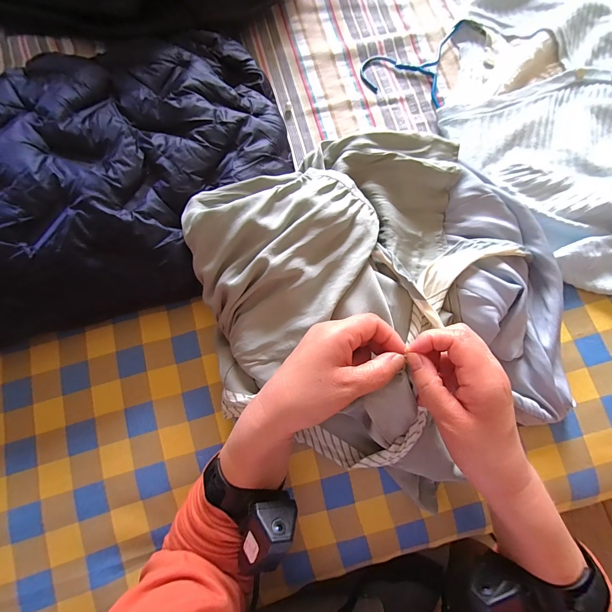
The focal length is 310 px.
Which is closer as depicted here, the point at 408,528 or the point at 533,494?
the point at 533,494

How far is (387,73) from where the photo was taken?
428 mm

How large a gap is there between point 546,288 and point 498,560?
0.853ft

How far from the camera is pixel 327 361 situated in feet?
0.728

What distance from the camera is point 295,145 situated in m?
0.405

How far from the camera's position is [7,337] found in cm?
34.2

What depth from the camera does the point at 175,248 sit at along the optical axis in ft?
1.019

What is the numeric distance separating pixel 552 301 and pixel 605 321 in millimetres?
84

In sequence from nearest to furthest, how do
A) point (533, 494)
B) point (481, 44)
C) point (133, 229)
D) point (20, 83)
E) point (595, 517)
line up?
point (533, 494), point (133, 229), point (20, 83), point (481, 44), point (595, 517)

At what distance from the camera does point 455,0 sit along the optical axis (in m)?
0.459

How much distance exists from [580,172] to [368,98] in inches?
10.94

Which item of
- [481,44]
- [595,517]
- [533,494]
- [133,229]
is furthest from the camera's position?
[595,517]

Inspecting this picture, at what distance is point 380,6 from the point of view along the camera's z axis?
45.7cm

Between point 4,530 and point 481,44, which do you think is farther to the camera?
point 481,44

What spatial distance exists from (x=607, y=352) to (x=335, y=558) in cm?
36.7

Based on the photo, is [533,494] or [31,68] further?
[31,68]

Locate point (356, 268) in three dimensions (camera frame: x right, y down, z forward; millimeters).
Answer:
(50, -37, 307)

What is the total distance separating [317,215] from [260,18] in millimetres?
375

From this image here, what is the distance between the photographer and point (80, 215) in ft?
0.935

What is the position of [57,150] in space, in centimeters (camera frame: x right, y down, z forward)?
(-24.2, -15.1, 29.9)

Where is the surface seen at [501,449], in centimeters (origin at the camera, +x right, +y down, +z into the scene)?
(13.0, 9.5, 20.5)

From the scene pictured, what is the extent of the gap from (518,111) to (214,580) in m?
0.583

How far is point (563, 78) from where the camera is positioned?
0.401 m
